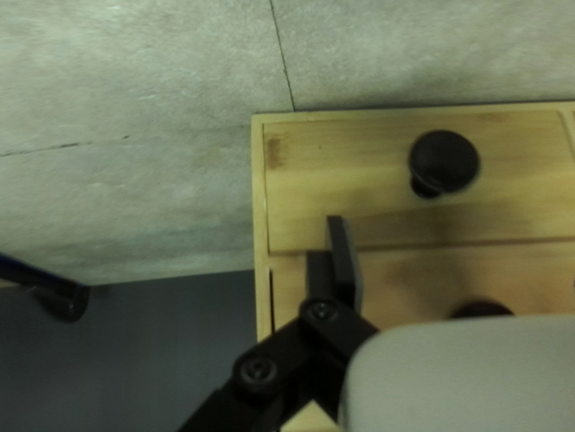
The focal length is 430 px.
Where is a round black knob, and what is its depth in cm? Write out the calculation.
Location: (443, 161)
Edges: (434, 130), (450, 193)
Size in the image = √((450 - 434)² + (193 - 130)²) = 65 px
Real size ≈ 2.9 cm
Depth = focal length · real size / size in the image = 430 · 2.9 / 65 = 19.2 cm
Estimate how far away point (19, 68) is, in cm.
18.3
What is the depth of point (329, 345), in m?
0.097
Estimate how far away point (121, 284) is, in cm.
55.0
